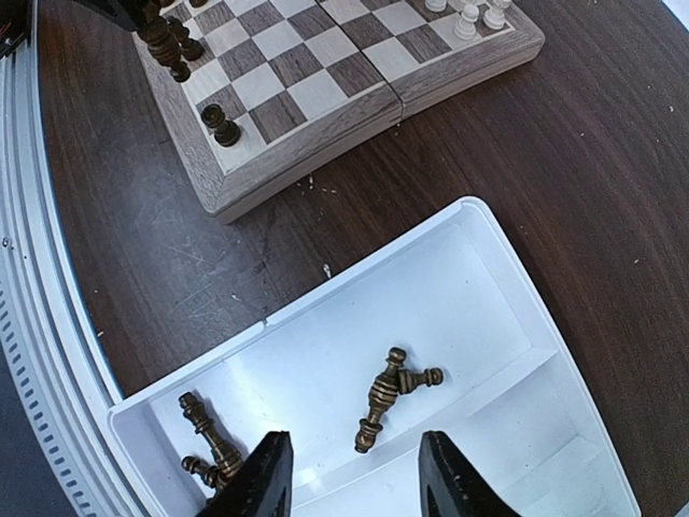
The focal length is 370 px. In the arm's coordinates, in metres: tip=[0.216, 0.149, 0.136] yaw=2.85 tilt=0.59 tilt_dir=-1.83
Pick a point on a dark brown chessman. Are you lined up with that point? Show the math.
Dark brown chessman: pixel (383, 390)
Spot straight below the gripper: (361, 381)
Gap right in the picture: about 0.013 m
Gap up in the picture: about -0.004 m
Picture right, in the arm's axes = (cos(yaw), sin(yaw)) = (cos(2.85), sin(2.85)) = (-0.958, 0.287)
Picture up, in the arm's axes = (-sin(yaw), cos(yaw)) = (-0.287, -0.958)
Move = gap right * picture right + gap up * picture up = 0.013 * (-0.958, 0.287) + (-0.004) * (-0.287, -0.958) = (-0.011, 0.008) m
New position = tip + move = (0.216, 0.149) + (-0.011, 0.008) = (0.205, 0.157) m
Distance to move = sqrt((-0.011)^2 + 0.008^2) = 0.014 m
Lined up (within 0.02 m)? 0.014 < 0.02, so yes
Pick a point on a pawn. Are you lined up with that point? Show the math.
Pawn: pixel (465, 27)
Spot straight below the gripper: (361, 381)
Gap right in the picture: about 0.082 m
Gap up in the picture: about 0.232 m
Picture right, in the arm's axes = (cos(yaw), sin(yaw)) = (cos(2.85), sin(2.85)) = (-0.958, 0.287)
Picture up, in the arm's axes = (-sin(yaw), cos(yaw)) = (-0.287, -0.958)
Move = gap right * picture right + gap up * picture up = 0.082 * (-0.958, 0.287) + 0.232 * (-0.287, -0.958) = (-0.145, -0.199) m
New position = tip + move = (0.216, 0.149) + (-0.145, -0.199) = (0.071, -0.050) m
Distance to move = sqrt((-0.145)^2 + (-0.199)^2) = 0.246 m
Lined up (within 0.02 m)? 0.246 >= 0.02, so no
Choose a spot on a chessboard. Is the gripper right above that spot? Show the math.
Chessboard: pixel (312, 75)
Spot straight below the gripper: (361, 381)
Gap right in the picture: about -0.027 m
Gap up in the picture: about 0.195 m
Picture right, in the arm's axes = (cos(yaw), sin(yaw)) = (cos(2.85), sin(2.85)) = (-0.958, 0.287)
Picture up, in the arm's axes = (-sin(yaw), cos(yaw)) = (-0.287, -0.958)
Move = gap right * picture right + gap up * picture up = -0.027 * (-0.958, 0.287) + 0.195 * (-0.287, -0.958) = (-0.030, -0.195) m
New position = tip + move = (0.216, 0.149) + (-0.030, -0.195) = (0.186, -0.046) m
Distance to move = sqrt((-0.030)^2 + (-0.195)^2) = 0.197 m
Lined up (within 0.02 m)? 0.197 >= 0.02, so no
